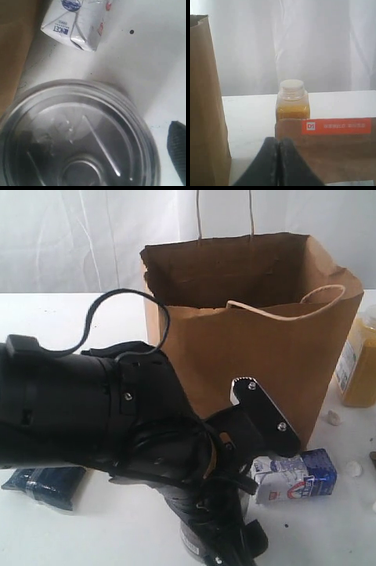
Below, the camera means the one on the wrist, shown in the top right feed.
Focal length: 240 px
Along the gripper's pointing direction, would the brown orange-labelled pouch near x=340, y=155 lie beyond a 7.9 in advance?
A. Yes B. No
B
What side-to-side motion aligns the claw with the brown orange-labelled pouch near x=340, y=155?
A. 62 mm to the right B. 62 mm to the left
A
